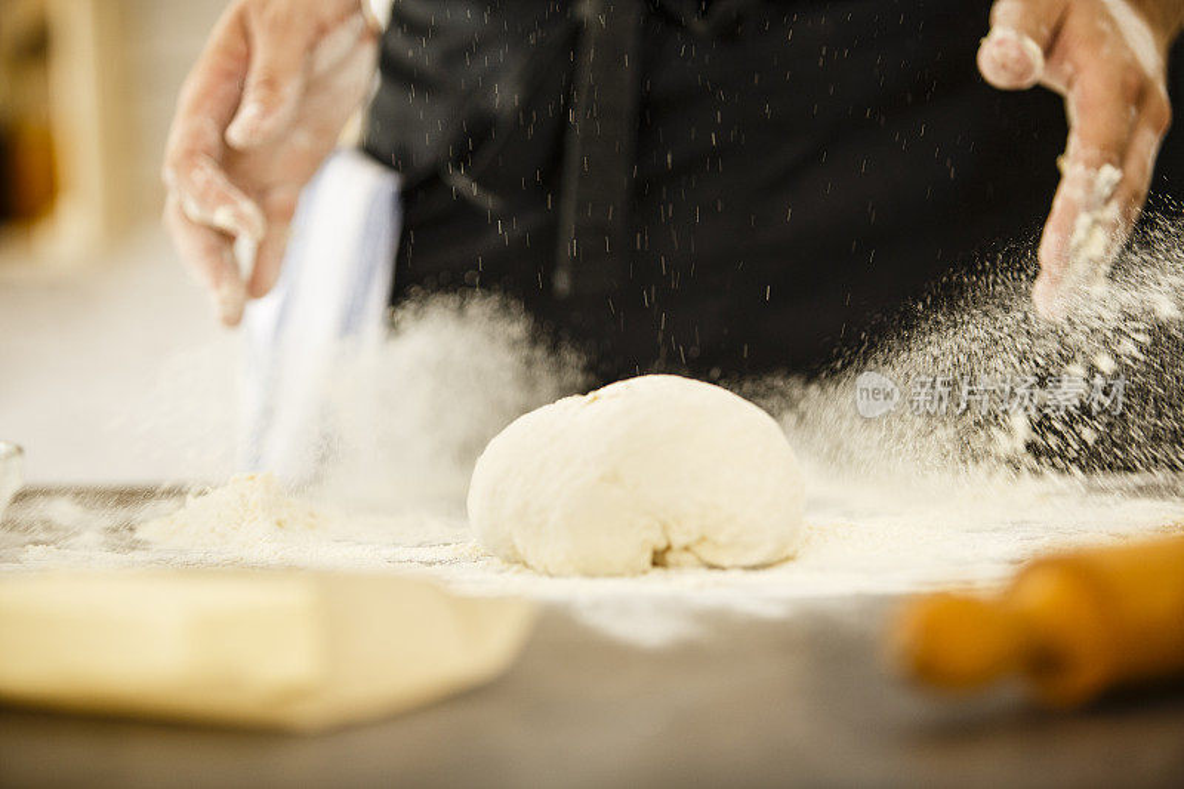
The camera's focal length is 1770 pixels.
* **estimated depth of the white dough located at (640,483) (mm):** 853
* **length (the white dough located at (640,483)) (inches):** 6.3
